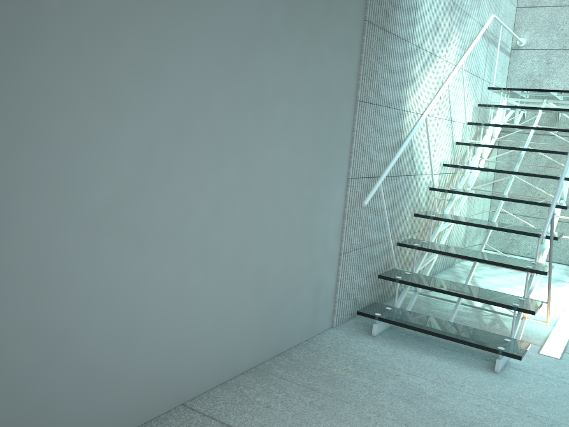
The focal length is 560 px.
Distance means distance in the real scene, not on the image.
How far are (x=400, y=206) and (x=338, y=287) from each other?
860mm

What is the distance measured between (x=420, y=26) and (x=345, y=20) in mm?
974

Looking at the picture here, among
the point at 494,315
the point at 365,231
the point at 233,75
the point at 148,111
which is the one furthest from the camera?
the point at 494,315

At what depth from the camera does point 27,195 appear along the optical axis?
1443 mm

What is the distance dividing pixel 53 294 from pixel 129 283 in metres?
0.27

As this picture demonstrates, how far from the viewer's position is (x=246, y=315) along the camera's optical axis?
7.75 ft

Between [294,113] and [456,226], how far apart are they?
2810 millimetres

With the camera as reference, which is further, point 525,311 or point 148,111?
point 525,311

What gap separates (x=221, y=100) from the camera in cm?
201

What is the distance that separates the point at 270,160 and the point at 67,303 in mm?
1026

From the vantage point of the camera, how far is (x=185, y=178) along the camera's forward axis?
6.29 ft

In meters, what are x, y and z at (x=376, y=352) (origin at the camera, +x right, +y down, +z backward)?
(0.45, 0.67, -2.77)

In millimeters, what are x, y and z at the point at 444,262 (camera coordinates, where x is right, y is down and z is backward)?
(1313, 399, -4646)

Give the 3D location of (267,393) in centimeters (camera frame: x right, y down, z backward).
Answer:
(-7, 70, -225)

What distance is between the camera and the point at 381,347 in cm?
285

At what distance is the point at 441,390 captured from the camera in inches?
95.0

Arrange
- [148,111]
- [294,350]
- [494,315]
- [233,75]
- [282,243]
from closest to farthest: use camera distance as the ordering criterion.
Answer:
[148,111] → [233,75] → [282,243] → [294,350] → [494,315]

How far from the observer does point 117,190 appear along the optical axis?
1684 mm

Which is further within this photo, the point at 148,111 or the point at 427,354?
the point at 427,354

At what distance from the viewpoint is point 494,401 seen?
236 centimetres

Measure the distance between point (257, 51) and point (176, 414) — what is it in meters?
1.36

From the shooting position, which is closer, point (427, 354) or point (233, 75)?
point (233, 75)

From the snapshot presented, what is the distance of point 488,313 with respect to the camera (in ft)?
11.8
